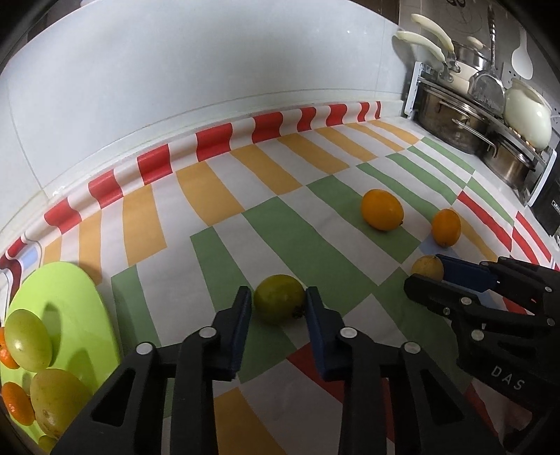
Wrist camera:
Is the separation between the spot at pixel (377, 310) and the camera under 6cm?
no

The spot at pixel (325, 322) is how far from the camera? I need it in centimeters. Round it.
about 9cm

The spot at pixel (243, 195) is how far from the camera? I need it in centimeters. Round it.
about 19cm

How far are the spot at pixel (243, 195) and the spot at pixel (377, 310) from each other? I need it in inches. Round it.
about 6in

